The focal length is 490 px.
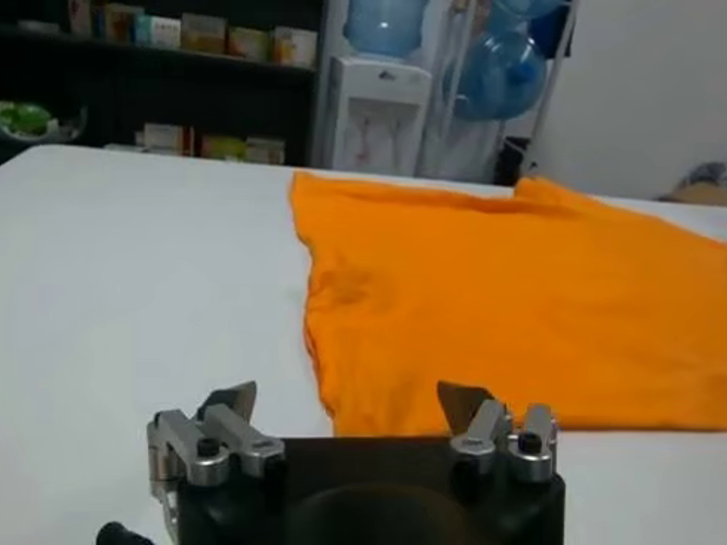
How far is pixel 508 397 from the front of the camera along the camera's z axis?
0.987ft

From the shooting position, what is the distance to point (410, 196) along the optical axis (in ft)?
1.970

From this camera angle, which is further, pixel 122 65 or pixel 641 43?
pixel 641 43

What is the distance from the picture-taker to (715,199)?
211.4cm

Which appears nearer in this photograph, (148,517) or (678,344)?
(148,517)

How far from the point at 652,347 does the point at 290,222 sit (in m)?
0.331

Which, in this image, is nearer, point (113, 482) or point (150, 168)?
point (113, 482)

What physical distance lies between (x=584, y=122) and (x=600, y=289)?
6.181 feet

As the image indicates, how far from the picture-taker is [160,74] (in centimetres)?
172.0

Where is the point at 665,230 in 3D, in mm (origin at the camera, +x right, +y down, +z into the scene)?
(382, -53, 649)

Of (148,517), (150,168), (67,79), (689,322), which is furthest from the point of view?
(67,79)

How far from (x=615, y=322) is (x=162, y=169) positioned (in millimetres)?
517

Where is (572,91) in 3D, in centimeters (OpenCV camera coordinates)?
(83.3, -72.6, 203.0)

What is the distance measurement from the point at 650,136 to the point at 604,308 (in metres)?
2.113

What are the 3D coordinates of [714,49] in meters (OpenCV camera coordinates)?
(1.390, -0.884, 2.056)

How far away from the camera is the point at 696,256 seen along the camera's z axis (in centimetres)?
58.0

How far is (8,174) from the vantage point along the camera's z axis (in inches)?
19.71

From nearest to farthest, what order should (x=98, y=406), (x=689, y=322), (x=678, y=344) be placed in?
(x=98, y=406)
(x=678, y=344)
(x=689, y=322)

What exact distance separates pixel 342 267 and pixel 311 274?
0.035m

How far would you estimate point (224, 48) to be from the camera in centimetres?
164.5

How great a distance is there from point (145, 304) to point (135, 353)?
54mm

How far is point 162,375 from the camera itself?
269 mm

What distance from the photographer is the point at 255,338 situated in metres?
0.315
